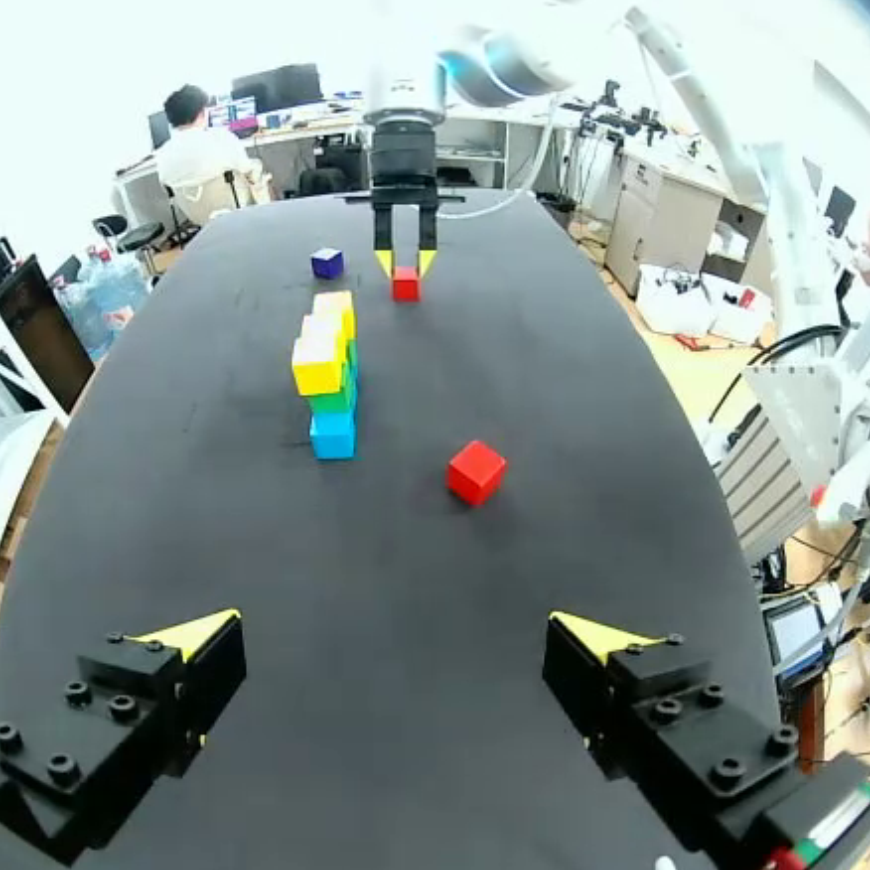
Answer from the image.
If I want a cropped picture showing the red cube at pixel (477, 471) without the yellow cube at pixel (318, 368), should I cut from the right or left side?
Left
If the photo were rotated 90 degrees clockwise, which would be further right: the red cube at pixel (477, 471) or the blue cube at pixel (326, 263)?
The blue cube
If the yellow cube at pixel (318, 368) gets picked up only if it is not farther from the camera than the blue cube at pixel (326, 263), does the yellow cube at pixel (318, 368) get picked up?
Yes
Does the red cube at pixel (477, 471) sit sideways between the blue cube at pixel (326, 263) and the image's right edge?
Yes
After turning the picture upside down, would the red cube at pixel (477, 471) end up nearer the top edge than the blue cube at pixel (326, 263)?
Yes
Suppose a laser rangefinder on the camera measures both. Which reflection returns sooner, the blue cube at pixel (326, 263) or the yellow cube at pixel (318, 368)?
The yellow cube
